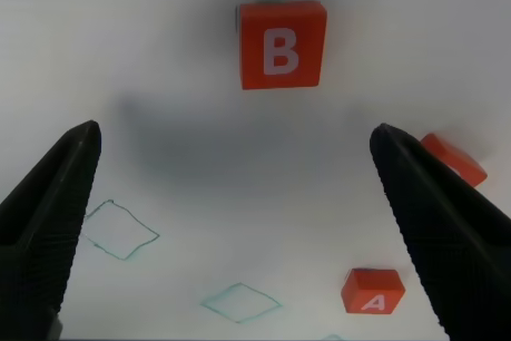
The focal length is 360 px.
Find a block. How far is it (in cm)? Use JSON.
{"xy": [282, 26], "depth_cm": 12.5}
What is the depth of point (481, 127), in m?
0.168
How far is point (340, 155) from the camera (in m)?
0.179
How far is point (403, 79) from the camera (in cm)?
15.4
